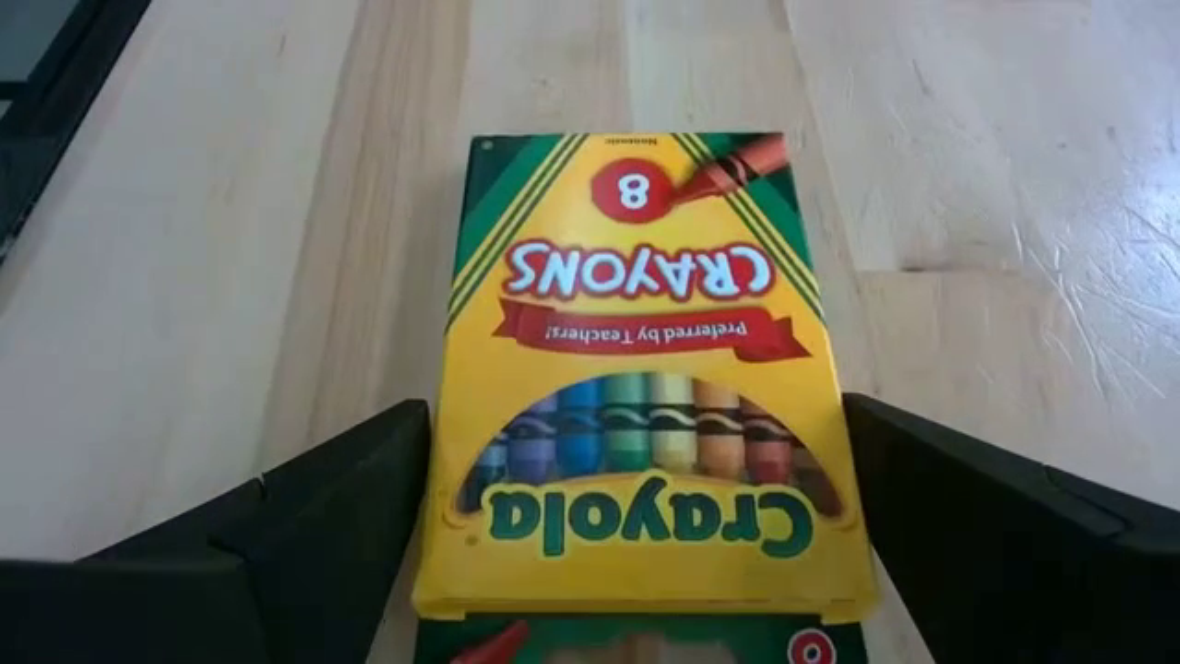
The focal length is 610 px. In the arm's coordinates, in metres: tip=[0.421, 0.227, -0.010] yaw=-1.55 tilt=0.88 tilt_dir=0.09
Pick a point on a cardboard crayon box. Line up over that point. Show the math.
Cardboard crayon box: pixel (640, 491)
Going straight down, the gripper lands at: (647, 432)
Offset right in the picture ≈ -0.001 m
Offset up in the picture ≈ -0.013 m
Picture right, in the arm's axes = (cos(yaw), sin(yaw)) = (cos(-1.55), sin(-1.55)) = (0.021, -1.000)
Picture up, in the arm's axes = (-sin(yaw), cos(yaw)) = (1.000, 0.021)
Move = offset right × picture right + offset up × picture up = -0.001 × (0.021, -1.000) + (-0.013) × (1.000, 0.021) = (-0.013, 0.001) m
New position = tip + move = (0.421, 0.227) + (-0.013, 0.001) = (0.408, 0.228) m
Length of the move = √((-0.013)² + 0.001²) = 0.013 m
Lined up already (within 0.02 m)? 0.013 < 0.02, so yes
